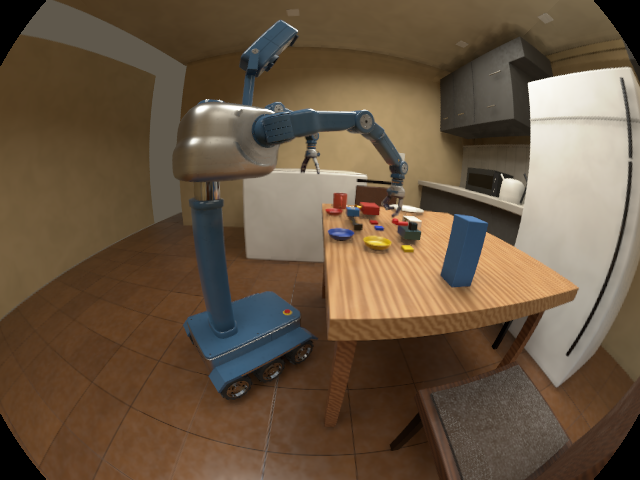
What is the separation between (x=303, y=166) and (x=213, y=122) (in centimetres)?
88.1

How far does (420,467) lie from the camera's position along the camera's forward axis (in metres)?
0.470

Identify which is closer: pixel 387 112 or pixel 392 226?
pixel 392 226

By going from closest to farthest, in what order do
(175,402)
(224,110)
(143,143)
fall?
(224,110), (175,402), (143,143)

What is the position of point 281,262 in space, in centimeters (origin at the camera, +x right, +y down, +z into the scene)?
(-40.8, 23.9, 229.3)

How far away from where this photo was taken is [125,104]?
2.074 metres

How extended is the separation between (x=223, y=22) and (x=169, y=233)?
3220 mm

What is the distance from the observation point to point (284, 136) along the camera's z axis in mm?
620

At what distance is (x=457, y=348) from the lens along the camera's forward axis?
112.6 centimetres

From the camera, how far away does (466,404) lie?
1.282 ft

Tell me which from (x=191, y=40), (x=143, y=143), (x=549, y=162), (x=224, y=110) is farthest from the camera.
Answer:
(x=143, y=143)

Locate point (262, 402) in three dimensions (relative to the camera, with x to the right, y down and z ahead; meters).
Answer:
(-0.271, 0.766, 0.812)

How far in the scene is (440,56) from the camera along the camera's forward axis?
6.970ft

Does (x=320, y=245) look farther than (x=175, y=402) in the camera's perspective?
Yes

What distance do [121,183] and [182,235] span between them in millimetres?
1497

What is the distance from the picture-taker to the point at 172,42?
5.527 ft

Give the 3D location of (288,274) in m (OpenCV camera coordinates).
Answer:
(-0.300, 0.328, 2.054)

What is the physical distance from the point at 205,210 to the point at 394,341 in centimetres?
128.5

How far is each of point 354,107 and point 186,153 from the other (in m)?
3.007

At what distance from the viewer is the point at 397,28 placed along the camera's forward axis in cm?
172.0

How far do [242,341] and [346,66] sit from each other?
142.84 inches

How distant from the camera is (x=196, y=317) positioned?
38.04 inches
